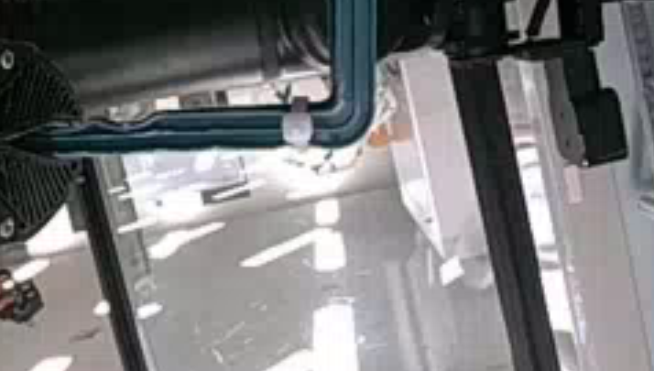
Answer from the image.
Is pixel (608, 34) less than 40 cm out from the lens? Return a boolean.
False
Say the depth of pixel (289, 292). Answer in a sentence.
Pixel (289, 292) has a depth from the camera of 76.8 cm.
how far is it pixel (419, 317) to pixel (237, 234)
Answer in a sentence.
As the crow flies, pixel (419, 317) to pixel (237, 234) is 24.6 cm.
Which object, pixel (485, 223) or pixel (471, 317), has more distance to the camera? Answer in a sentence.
As for pixel (485, 223) and pixel (471, 317), the farther away is pixel (471, 317).
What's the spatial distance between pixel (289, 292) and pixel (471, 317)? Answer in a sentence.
The vector from pixel (289, 292) to pixel (471, 317) has a length of 22.2 cm.
